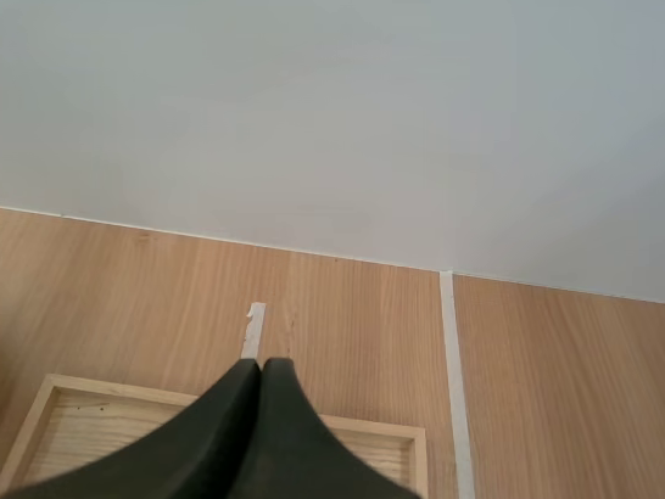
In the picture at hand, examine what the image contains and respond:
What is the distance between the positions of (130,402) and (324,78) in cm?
24.9

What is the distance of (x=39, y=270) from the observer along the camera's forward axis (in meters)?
0.379

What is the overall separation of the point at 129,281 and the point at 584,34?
36.0 cm

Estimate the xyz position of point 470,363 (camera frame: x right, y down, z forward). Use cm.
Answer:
(11.2, 9.3, 38.7)

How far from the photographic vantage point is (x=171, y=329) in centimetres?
36.7

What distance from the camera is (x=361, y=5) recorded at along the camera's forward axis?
0.821 feet

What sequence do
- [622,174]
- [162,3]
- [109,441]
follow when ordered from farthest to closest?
1. [622,174]
2. [109,441]
3. [162,3]

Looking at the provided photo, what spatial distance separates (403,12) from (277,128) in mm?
111

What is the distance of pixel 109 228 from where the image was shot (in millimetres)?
414

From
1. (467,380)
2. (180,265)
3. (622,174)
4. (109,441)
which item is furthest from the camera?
(180,265)

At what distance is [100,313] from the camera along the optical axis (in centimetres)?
36.6

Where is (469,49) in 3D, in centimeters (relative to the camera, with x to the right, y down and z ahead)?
(7.7, -11.3, 26.7)

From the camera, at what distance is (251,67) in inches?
11.19

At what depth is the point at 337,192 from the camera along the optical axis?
14.47 inches

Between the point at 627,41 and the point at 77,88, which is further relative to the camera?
the point at 77,88

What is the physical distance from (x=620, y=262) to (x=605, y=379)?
0.329 feet

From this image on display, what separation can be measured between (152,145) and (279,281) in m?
0.150

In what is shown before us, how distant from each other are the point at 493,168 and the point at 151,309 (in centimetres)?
28.2

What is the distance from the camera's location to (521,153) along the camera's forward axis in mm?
325

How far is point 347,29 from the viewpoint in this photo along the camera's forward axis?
0.262m

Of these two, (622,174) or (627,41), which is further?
(622,174)

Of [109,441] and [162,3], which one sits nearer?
[162,3]

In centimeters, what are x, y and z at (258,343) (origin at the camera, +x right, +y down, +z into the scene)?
(-5.8, 7.4, 37.0)
